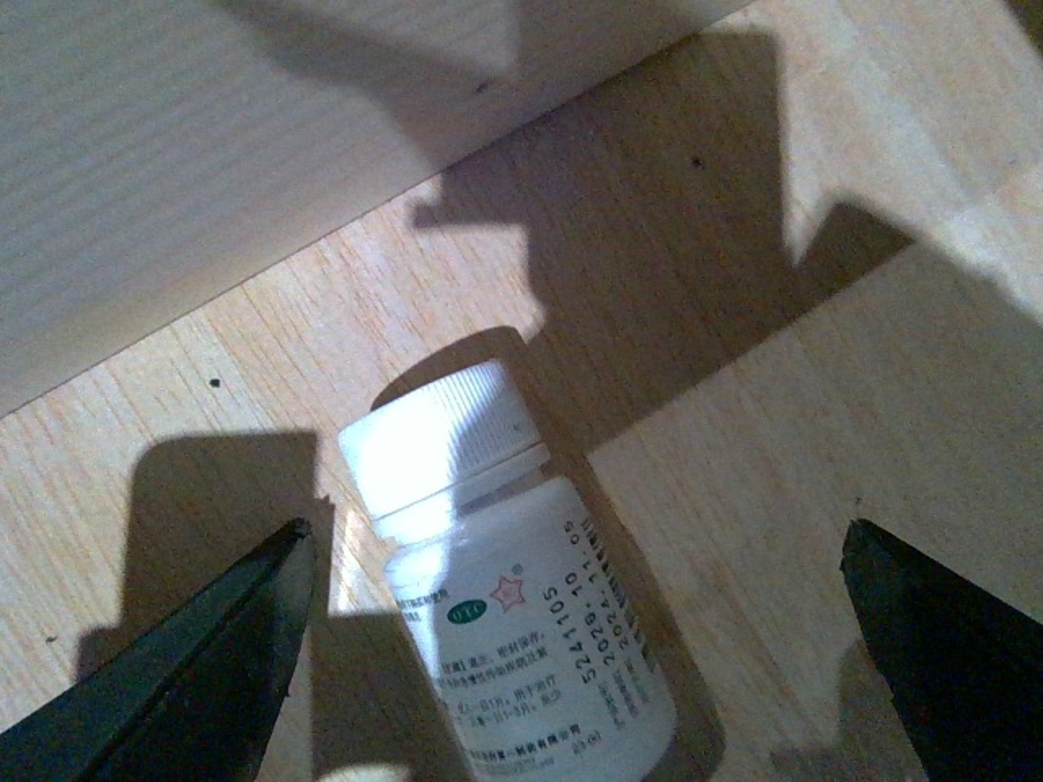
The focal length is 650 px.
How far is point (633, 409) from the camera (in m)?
0.118
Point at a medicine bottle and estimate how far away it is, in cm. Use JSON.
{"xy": [545, 675], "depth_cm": 8.2}
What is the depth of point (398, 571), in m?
0.086
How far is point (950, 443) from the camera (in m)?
0.123
